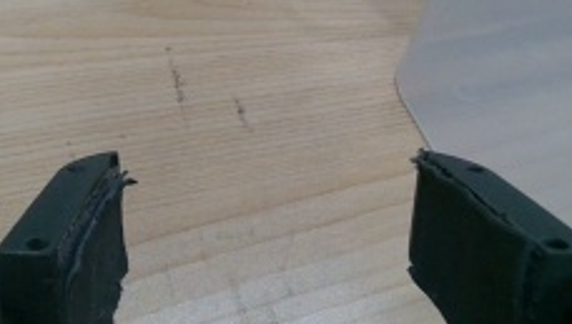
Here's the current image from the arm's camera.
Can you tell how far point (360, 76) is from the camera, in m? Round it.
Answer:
About 0.22 metres.
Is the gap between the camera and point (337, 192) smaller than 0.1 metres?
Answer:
No.
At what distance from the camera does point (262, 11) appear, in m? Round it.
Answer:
About 0.24 metres.
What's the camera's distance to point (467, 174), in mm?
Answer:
About 96 millimetres.
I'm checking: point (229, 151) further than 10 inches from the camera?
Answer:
No.
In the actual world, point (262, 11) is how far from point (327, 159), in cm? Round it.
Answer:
About 8 centimetres.
